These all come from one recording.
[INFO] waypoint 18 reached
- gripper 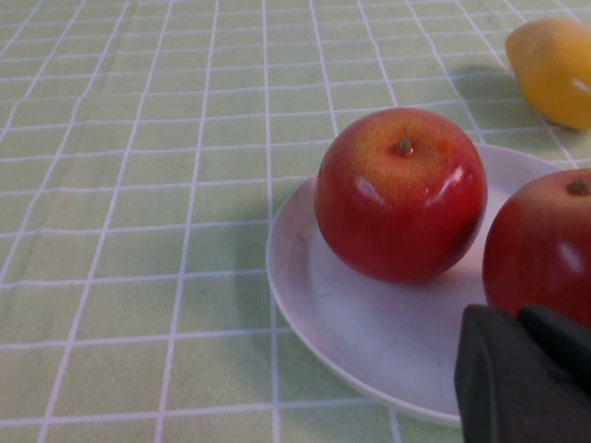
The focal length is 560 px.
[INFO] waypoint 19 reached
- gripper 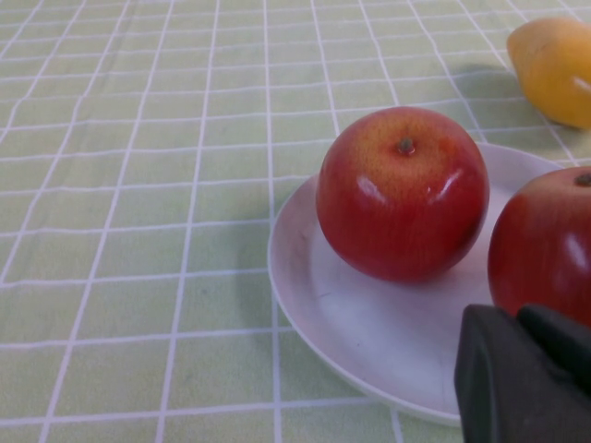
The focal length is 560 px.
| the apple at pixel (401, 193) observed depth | 9.1 in |
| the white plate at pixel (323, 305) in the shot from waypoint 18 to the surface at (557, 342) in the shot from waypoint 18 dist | 7.2 in |
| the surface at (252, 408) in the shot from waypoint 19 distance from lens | 9.3 in |
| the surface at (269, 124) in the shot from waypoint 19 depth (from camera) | 16.0 in |
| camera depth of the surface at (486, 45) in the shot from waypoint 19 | 19.0 in |
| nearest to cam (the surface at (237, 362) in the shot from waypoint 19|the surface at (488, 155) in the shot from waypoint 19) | the surface at (237, 362) in the shot from waypoint 19 |
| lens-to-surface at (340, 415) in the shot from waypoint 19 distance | 9.1 in |
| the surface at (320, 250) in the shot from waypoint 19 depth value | 11.9 in |
